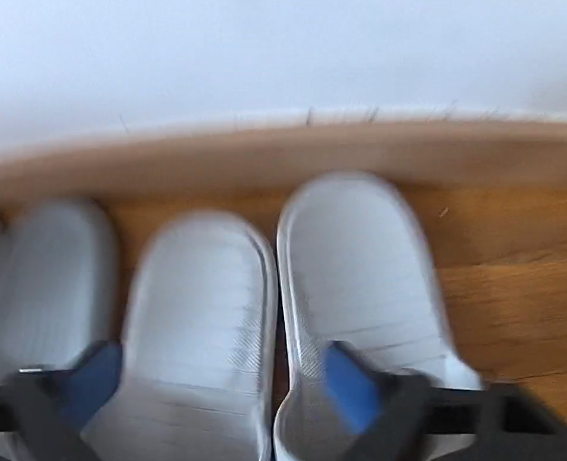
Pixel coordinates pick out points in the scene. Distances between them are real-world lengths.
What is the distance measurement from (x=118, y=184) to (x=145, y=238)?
71mm

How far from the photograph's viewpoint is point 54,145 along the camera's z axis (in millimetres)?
446

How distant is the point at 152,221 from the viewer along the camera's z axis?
0.505 meters

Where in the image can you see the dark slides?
(24, 287)

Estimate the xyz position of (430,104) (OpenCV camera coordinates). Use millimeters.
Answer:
(129, -110, 361)

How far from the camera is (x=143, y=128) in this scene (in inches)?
16.41

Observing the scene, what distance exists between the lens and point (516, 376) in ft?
1.319

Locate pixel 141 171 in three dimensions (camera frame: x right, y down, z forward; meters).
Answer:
(-0.153, -0.067, 0.465)

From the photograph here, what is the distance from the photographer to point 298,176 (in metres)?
0.459

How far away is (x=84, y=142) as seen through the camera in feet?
1.445

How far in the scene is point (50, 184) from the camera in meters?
0.490

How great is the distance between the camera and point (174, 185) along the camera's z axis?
1.596 ft
